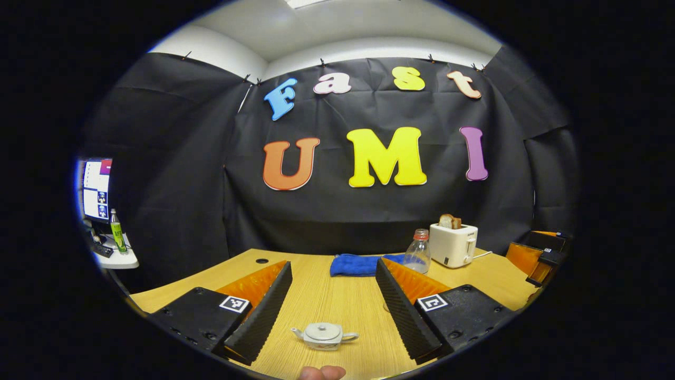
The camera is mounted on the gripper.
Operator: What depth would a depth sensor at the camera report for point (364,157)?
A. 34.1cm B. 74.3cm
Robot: B.
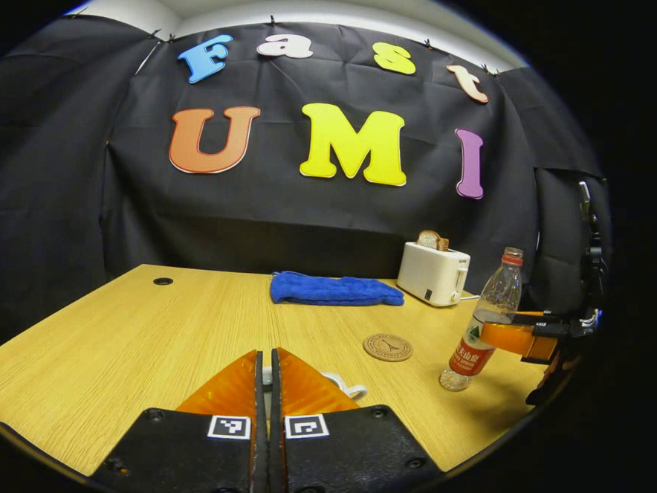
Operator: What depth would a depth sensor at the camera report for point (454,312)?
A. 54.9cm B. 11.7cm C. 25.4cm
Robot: A.
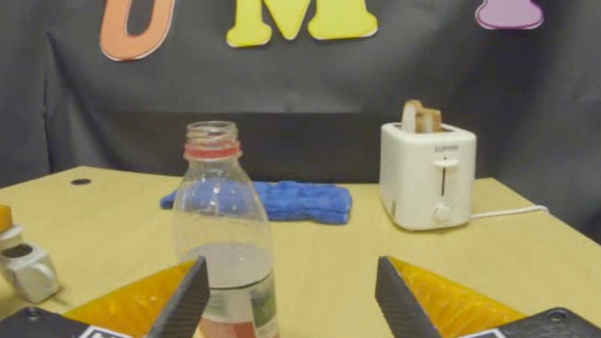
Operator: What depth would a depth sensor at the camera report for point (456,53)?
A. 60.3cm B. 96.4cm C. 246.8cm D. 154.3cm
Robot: A.
